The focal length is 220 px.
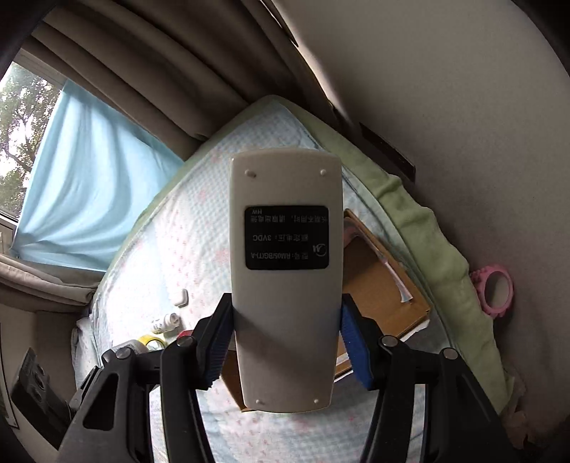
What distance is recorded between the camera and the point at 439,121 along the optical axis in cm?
28.0

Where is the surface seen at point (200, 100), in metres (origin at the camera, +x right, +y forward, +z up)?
(-0.280, 0.571, 0.472)

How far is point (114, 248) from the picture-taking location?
1.057m

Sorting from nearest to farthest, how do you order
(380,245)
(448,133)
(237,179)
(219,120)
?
(237,179) → (380,245) → (448,133) → (219,120)

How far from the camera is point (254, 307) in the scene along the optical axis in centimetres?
10.3

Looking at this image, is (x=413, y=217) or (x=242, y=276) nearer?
(x=242, y=276)

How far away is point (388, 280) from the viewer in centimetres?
31.1

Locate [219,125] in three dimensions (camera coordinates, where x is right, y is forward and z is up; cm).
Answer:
(-23.4, 68.1, 42.4)

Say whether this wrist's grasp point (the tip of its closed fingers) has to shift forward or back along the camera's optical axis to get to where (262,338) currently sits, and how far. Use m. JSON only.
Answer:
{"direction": "back", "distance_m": 0.025}

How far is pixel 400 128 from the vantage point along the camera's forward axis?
0.428 m

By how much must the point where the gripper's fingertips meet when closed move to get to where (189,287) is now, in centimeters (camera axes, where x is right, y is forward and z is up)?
(-25.0, 39.5, -7.7)

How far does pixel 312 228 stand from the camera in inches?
3.97

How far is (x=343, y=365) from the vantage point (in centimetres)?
24.3

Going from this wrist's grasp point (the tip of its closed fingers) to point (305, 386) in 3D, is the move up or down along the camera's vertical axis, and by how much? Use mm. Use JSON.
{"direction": "down", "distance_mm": 46}

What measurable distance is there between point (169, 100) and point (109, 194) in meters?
0.625

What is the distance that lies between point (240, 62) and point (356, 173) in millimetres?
542

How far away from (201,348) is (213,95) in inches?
29.92

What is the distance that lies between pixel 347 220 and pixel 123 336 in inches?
36.55

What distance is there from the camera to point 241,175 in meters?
0.100

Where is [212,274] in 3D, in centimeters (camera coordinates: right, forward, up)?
(-17.1, 49.3, -7.2)

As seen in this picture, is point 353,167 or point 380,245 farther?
point 353,167

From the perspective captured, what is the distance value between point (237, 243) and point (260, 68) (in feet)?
2.371

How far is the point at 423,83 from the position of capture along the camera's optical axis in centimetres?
23.8

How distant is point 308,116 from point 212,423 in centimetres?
83.9

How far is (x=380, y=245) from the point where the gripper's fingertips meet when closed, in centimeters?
16.2

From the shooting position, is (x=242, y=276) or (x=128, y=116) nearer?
(x=242, y=276)

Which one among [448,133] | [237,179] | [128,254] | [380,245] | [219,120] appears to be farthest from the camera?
[128,254]
